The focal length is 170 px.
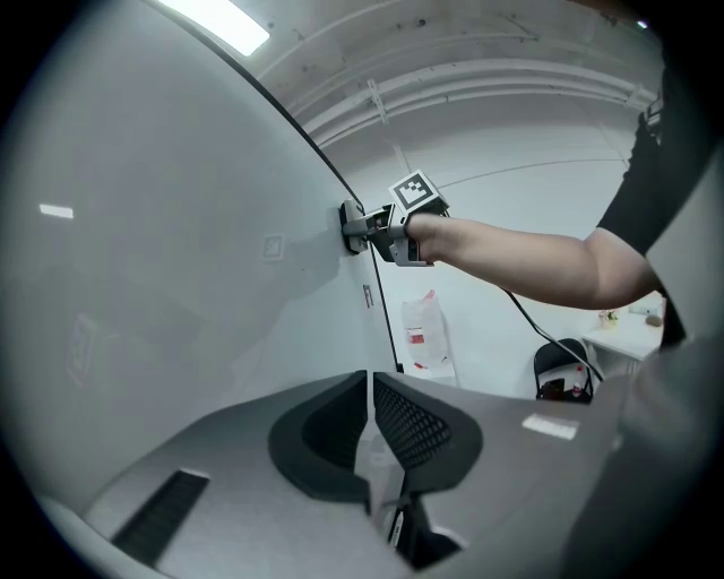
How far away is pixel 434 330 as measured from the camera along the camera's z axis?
3.398 feet

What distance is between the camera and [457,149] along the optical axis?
114.7 centimetres

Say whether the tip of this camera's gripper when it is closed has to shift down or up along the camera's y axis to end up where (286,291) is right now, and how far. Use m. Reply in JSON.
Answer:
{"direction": "up", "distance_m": 0.051}

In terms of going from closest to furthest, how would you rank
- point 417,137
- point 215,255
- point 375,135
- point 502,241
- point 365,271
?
point 215,255 → point 502,241 → point 365,271 → point 417,137 → point 375,135

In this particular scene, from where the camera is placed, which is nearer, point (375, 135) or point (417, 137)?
point (417, 137)

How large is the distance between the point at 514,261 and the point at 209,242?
33.0cm

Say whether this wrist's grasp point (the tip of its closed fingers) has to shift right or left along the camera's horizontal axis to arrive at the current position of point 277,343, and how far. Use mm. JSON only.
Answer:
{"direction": "left", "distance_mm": 85}

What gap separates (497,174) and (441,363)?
1.544m

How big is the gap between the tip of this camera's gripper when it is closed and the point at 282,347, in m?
0.089

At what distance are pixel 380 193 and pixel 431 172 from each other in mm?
486

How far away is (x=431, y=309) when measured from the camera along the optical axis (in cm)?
106.1

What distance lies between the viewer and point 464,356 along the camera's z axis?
1131 millimetres

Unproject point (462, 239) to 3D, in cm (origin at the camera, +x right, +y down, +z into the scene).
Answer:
(14.5, -7.5, 23.0)

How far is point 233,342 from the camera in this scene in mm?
100

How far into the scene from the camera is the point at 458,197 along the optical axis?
1165 mm

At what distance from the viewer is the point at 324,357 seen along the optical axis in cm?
19.7

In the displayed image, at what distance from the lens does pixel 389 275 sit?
136.9 centimetres

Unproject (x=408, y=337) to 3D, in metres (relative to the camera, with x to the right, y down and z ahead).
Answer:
(0.287, 0.320, 1.082)

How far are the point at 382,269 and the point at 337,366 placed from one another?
121.9cm

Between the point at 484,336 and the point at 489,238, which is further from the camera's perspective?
the point at 484,336

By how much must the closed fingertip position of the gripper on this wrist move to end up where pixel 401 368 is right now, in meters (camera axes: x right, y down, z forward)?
(0.115, 0.218, 0.438)

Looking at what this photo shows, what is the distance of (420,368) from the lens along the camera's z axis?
3.508 ft

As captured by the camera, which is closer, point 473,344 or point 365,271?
point 365,271

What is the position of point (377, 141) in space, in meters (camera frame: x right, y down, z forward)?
(0.123, -1.522, 1.437)

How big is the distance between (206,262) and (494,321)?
1449 mm

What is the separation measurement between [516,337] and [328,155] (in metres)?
2.543

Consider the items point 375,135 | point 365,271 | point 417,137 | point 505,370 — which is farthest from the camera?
point 375,135
